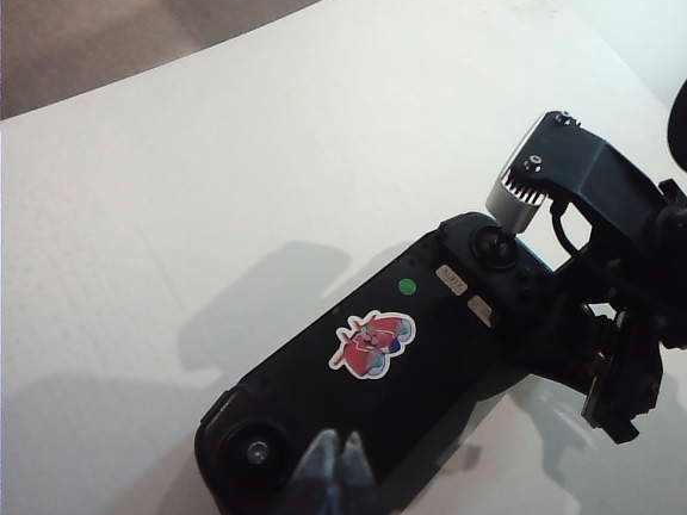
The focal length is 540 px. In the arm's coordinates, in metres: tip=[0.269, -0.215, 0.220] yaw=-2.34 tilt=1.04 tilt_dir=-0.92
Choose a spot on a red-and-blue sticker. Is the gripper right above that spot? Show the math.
Red-and-blue sticker: pixel (377, 337)
Going straight down, the gripper lands at: (263, 513)
Offset right in the image: about 0.047 m
Offset up in the image: about 0.085 m
Image right, in the arm's axes = (cos(yaw), sin(yaw)) = (cos(-2.34), sin(-2.34)) = (-0.696, -0.718)
Image up, in the arm's axes = (-sin(yaw), cos(yaw)) = (0.718, -0.696)
Move = offset right * image right + offset up * image up = 0.047 * (-0.696, -0.718) + 0.085 * (0.718, -0.696) = (0.028, -0.093) m
Goal = tip + move = (0.269, -0.215) + (0.028, -0.093) = (0.297, -0.308) m
Length of the move = sqrt(0.028^2 + (-0.093)^2) = 0.097 m
Lined up (within 0.02 m)? 0.097 >= 0.02, so no
